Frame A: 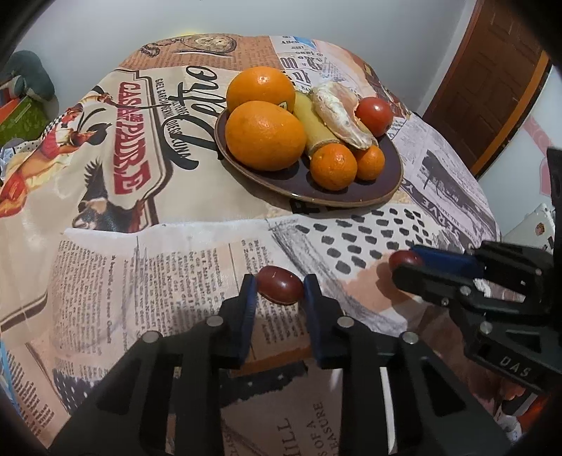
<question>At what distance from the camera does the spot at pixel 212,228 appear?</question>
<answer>About 14.2 cm from the camera.</answer>
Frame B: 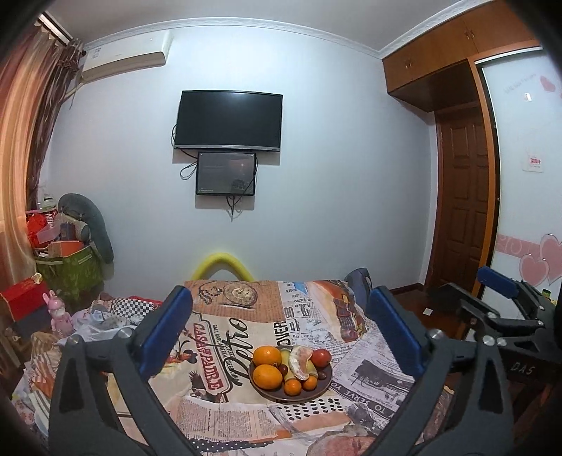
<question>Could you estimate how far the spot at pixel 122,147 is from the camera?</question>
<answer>Roughly 119.6 cm.</answer>
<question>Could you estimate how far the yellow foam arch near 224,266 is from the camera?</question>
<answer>The depth is 150.3 cm.</answer>
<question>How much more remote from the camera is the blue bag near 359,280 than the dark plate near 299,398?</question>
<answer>About 125.5 cm further away.</answer>
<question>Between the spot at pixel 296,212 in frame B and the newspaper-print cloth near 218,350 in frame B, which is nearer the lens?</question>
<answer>That would be the newspaper-print cloth near 218,350 in frame B.</answer>
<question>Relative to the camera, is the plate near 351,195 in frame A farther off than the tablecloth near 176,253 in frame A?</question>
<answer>yes</answer>
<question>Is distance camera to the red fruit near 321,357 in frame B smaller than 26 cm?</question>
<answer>no</answer>
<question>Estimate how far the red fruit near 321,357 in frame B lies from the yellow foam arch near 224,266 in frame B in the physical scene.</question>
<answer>117.9 cm</answer>
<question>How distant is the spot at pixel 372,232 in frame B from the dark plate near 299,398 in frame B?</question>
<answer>Just about 168.6 cm.</answer>
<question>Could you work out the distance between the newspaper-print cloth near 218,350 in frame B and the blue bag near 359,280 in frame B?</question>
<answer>Around 135.5 cm.</answer>
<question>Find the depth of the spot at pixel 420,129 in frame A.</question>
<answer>30.3 cm or so.</answer>
